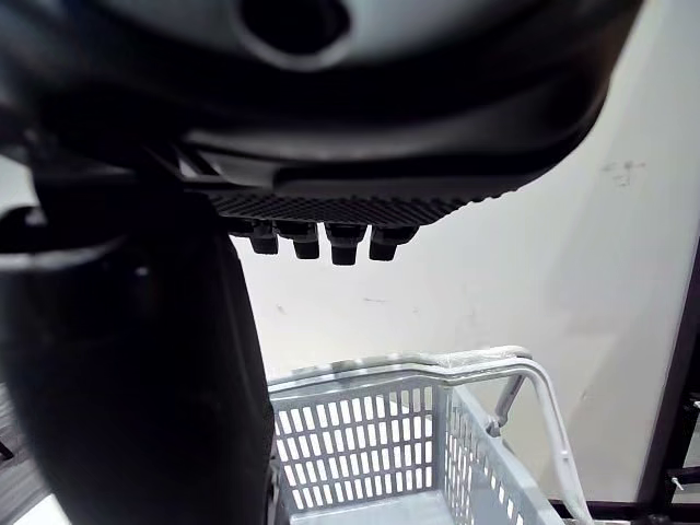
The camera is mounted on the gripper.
1. hey which is further back, pixel (408,436) or pixel (219,506)
Use a full sentence.
Measured from the camera, the farther of pixel (408,436) and pixel (219,506) is pixel (408,436).
2. please estimate depth for the basket at (361,448)
In inches, please. Round it. Use a full sentence.
The photo places the basket at (361,448) at a depth of 16 inches.
3. Estimate the camera's range to pixel (632,251). In inches, please. Round it. Use a full sentence.
The distance from the camera to pixel (632,251) comes out to 22 inches.
4. depth from camera for pixel (236,281)
In inches, please. Round it. Use a full sentence.
Measured from the camera, pixel (236,281) is 3 inches away.
5. does pixel (201,463) sit further than 1.4 inches away from the lens
True or false?
True.
